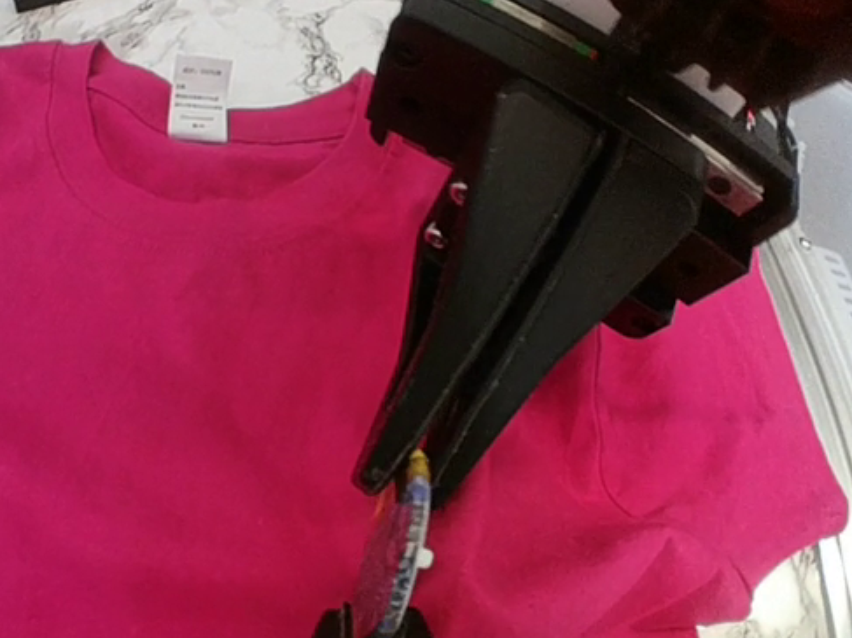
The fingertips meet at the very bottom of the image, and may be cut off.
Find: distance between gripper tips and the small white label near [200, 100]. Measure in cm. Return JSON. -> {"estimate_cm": 23.7}
